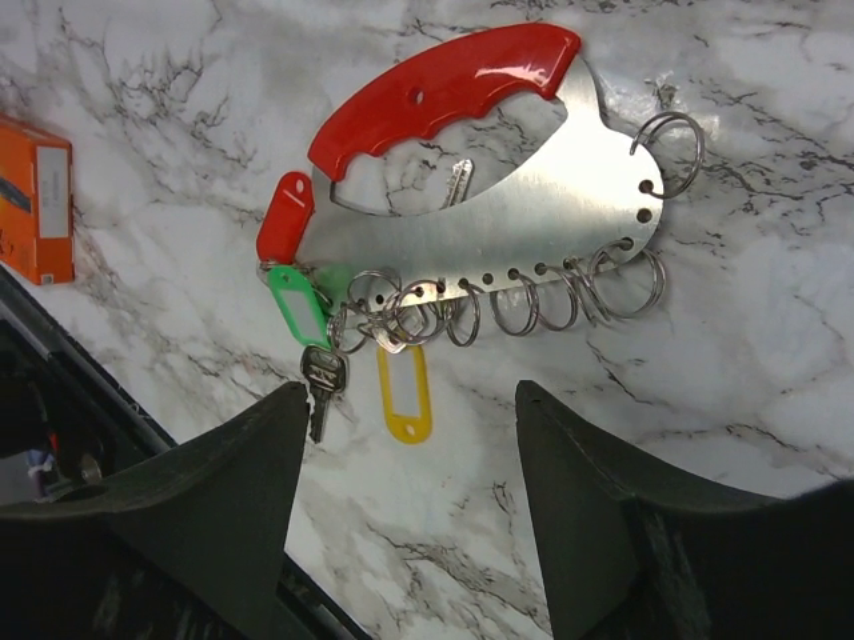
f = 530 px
> Should the jaws be shifted right to match up with the red curved grip at [455, 80]? Return a boolean.
True
> What's the left-right separation from the fingertips to the yellow tag at [404, 386]? (Unit: mm)
left 4
> right of the claw: the green tag at [291, 290]? Return a boolean.
False
> How far forward, along the gripper's axis, is the yellow tag at [404, 386] from the tips of the jaws? (Unit: mm) Leave out the unit.
43
